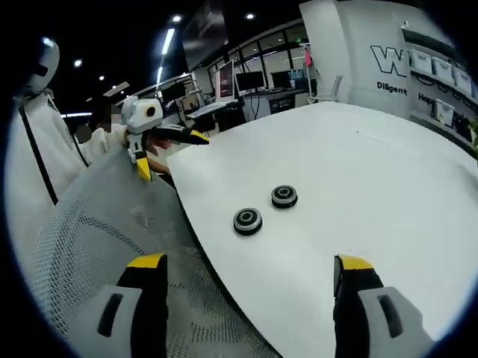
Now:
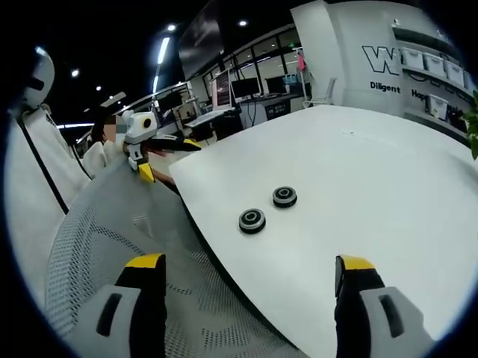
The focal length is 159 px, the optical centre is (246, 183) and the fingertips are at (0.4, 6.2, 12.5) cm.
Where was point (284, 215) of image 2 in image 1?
[283, 216]
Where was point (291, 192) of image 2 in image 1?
[292, 191]
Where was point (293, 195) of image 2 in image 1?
[294, 195]
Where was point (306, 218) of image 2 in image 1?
[306, 218]
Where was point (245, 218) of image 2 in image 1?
[240, 218]
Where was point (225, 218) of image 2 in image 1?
[220, 217]
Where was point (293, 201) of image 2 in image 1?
[293, 201]
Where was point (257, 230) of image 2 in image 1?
[253, 232]
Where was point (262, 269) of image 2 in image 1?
[256, 272]
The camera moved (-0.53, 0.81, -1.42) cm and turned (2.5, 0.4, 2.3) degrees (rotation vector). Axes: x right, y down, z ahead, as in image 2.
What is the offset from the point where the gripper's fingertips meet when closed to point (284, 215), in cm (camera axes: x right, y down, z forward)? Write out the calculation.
Match in image 1: (283, 216)
Lens distortion: small
With the camera's turn undone = (283, 216) rotated by (-2.5, -0.4, -2.3) degrees = (284, 222)
Disparity in y = 222 - 215 = 7 px, too small to triangulate
Estimated depth ≈ 25.4 cm
Right of the camera ≈ 6.4 cm
Down from the camera ≈ 5.4 cm
Offset = (right, down, depth) - fingertips = (6.4, 5.4, 25.4) - (0.4, 6.2, 12.5) = (6.0, -0.8, 12.9) cm
Between the fingers? no
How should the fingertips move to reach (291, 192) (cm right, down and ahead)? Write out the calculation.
Match in image 1: (292, 191)
Lens distortion: small
With the camera's turn undone = (292, 191) rotated by (-2.5, -0.4, -2.3) degrees = (291, 196)
Disparity in y = 196 - 192 = 4 px, too small to triangulate
Estimated depth ≈ 27.1 cm
Right of the camera ≈ 8.0 cm
Down from the camera ≈ 1.5 cm
Offset = (right, down, depth) - fingertips = (8.0, 1.5, 27.1) - (0.4, 6.2, 12.5) = (7.6, -4.7, 14.6) cm
Between the fingers? no
